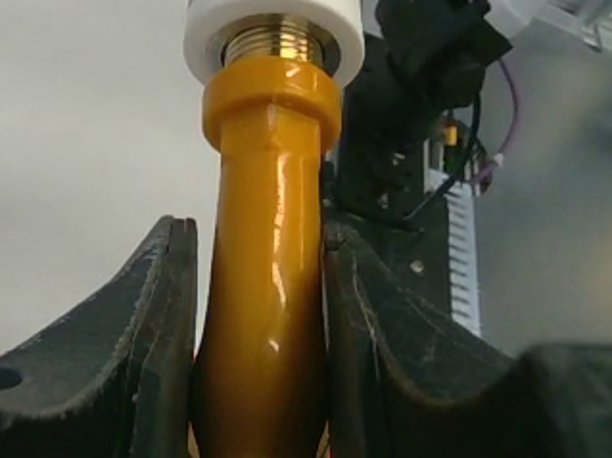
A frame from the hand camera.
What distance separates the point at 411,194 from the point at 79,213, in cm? 24.7 cm
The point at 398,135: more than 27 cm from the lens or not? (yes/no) Yes
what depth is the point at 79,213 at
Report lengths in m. 0.457 m
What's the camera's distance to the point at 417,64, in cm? 50.5 cm
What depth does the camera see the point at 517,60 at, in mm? 752 mm
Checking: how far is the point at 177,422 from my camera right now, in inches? 4.0 in
